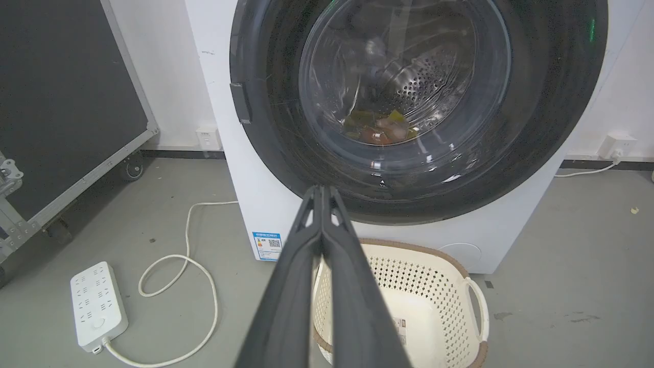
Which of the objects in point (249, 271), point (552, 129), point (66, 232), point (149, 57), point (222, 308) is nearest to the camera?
point (552, 129)

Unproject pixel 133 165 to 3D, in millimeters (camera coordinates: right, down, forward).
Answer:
(-813, -56, 1044)

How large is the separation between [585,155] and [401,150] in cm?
104.3

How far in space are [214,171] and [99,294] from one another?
1.941 feet

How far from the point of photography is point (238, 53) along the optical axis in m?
0.344

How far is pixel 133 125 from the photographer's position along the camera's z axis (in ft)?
3.198

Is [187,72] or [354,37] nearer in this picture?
[354,37]

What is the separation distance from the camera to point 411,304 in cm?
58.5

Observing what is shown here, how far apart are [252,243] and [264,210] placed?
131 millimetres

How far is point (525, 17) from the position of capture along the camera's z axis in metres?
0.288

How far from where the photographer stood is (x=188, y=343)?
1.764 ft

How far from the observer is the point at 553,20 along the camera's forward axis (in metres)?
0.281

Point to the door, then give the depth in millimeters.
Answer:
(409,92), 414 millimeters

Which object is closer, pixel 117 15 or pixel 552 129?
pixel 552 129

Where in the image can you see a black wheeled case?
[66,101]

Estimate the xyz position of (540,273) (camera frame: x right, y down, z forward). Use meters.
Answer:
(0.575, 0.251, 0.639)

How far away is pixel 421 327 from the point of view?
543 mm

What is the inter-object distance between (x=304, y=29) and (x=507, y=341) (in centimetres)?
72.3

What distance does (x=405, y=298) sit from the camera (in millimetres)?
594
